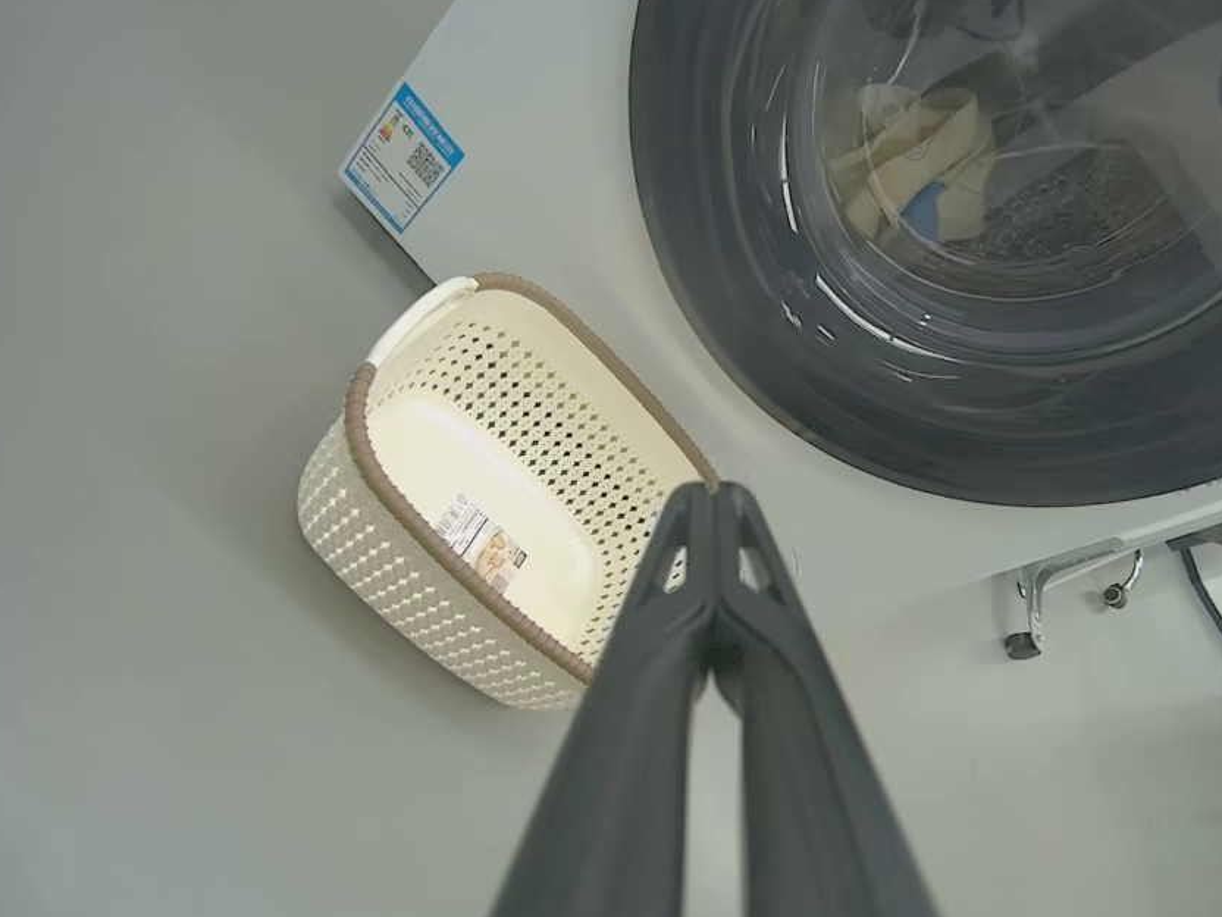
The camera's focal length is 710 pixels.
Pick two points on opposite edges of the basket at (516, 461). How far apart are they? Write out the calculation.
True size ≈ 24.3 cm
Opposite edges: (402, 633), (598, 339)
Size in pixels = √((598 − 402)² + (633 − 339)²) = 353 px
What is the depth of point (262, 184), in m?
0.55
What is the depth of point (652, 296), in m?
0.53
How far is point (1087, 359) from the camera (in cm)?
45.0
